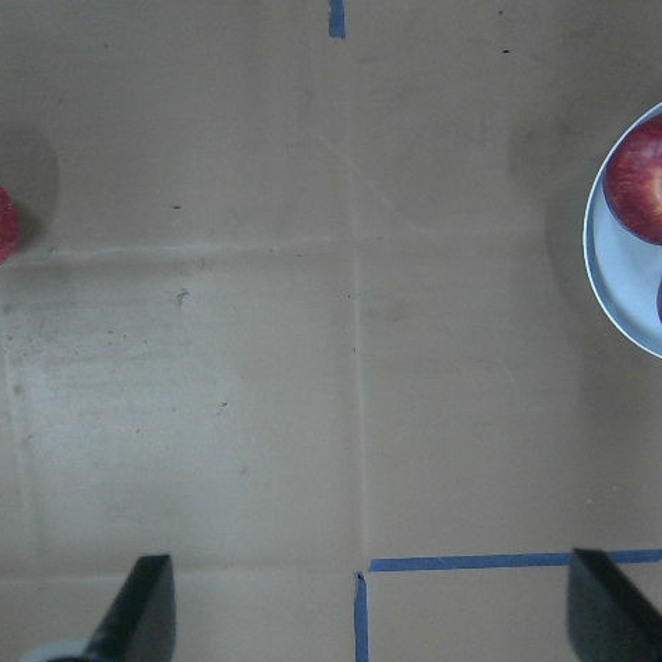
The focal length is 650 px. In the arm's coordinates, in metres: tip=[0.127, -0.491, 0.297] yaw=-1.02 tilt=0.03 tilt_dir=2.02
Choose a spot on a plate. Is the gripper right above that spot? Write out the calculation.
Plate: pixel (625, 265)
Where the gripper would land: (350, 375)
Gap right in the picture: about 0.182 m
Gap up in the picture: about 0.073 m
Picture right, in the arm's axes = (cos(yaw), sin(yaw)) = (cos(-1.02), sin(-1.02)) = (0.523, -0.852)
Picture up, in the arm's axes = (-sin(yaw), cos(yaw)) = (0.852, 0.523)
Move = gap right * picture right + gap up * picture up = 0.182 * (0.523, -0.852) + 0.073 * (0.852, 0.523) = (0.157, -0.117) m
New position = tip + move = (0.127, -0.491) + (0.157, -0.117) = (0.284, -0.608) m
Distance to move = sqrt(0.157^2 + (-0.117)^2) = 0.196 m
Lined up (within 0.02 m)? 0.196 >= 0.02, so no
